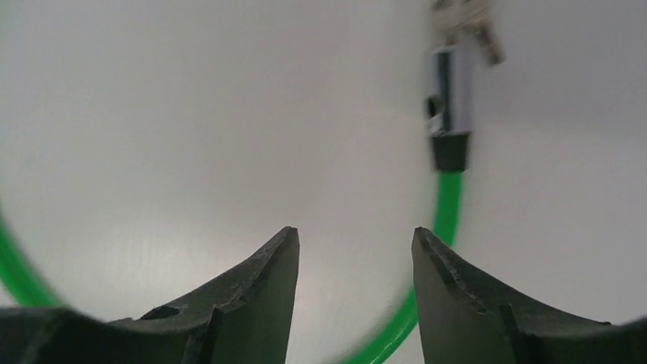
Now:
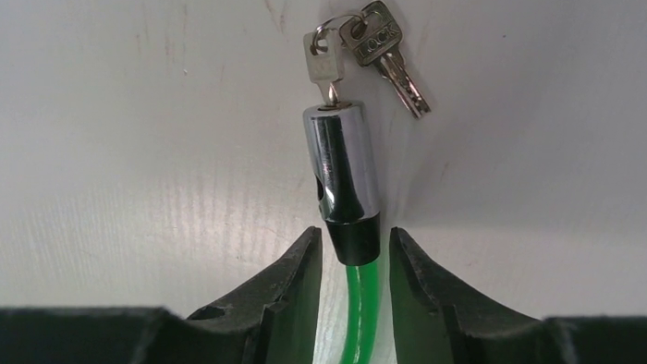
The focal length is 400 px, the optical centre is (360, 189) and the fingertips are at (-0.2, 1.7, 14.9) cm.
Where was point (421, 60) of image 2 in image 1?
[499, 23]
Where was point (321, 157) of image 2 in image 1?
[435, 82]
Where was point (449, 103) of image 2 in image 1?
[523, 50]
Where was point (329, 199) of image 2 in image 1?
[440, 114]
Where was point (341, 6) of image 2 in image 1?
out of view
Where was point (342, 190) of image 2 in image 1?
[447, 108]
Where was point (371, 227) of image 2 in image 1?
[465, 140]
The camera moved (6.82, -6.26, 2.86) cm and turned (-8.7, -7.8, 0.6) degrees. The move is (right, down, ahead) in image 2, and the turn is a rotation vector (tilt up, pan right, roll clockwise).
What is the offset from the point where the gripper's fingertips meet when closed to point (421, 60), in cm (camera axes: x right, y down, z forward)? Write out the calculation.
In image 1: (499, 23)
Lens distortion: small
Corrected for the turn = (499, 23) rotated by (8.7, 7.8, -0.6) degrees = (576, -69)
Disparity in x = 576 - 421 = 155 px
Pixels from centre = 576 - 360 = 216 px
Depth = (focal length * move right - pixels from centre * move ahead) / disparity = (400 * 6.82 - 216 * 2.86) / 155 = (2728 - 617.76) / 155 = 2110.24 / 155 = 13.6 cm
Right of the camera = (x - centre x) * depth / focal length = (421 - 360) * 13.6 / 400 = 2.1 cm
Down from the camera = (y - centre y) * depth / focal length = (60 - 189) * 13.6 / 400 = -4.4 cm
From the fingertips = (right, down, depth) - fingertips = (2.1, -4.4, 13.6) - (-0.2, 1.7, 14.9) = (2.3, -6.1, -1.3) cm
Between the fingers? no
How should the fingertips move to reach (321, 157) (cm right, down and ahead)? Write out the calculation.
In image 1: (435, 82)
Lens distortion: small
Corrected for the turn = (435, 82) rotated by (8.7, 7.8, -0.6) degrees = (498, 7)
Disparity in x = 498 - 321 = 177 px
Pixels from centre = 498 - 360 = 138 px
Depth = (focal length * move right - pixels from centre * move ahead) / disparity = (400 * 6.82 - 138 * 2.86) / 177 = (2728 - 394.68) / 177 = 2333.32 / 177 = 13.2 cm
Right of the camera = (x - centre x) * depth / focal length = (321 - 360) * 13.2 / 400 = -1.3 cm
Down from the camera = (y - centre y) * depth / focal length = (157 - 189) * 13.2 / 400 = -1.1 cm
From the fingertips = (right, down, depth) - fingertips = (-1.3, -1.1, 13.2) - (-0.2, 1.7, 14.9) = (-1.1, -2.8, -1.7) cm
Between the fingers? no
